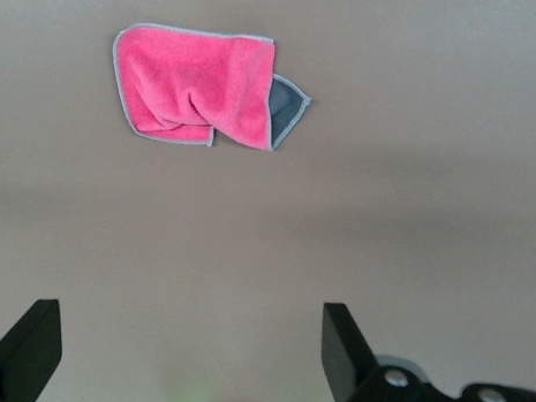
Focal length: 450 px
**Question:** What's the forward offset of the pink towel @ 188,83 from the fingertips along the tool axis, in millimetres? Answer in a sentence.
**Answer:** Along the tool axis, the pink towel @ 188,83 sits beyond the tool tip by 400 mm.

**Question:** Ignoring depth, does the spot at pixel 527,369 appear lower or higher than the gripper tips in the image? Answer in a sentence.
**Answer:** The spot at pixel 527,369 is lower in the image.

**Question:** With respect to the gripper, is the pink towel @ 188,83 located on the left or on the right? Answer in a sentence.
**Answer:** Aligning the TCP with the pink towel @ 188,83 requires a shift to the left.

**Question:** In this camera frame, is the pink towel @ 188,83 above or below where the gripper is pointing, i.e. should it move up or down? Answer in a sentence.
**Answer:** In the wrist camera image, pointing straight at the pink towel @ 188,83 requires the gripper to move up.

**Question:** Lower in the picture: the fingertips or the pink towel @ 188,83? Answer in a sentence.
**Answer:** In the picture, the fingertips appear lower than the pink towel @ 188,83.

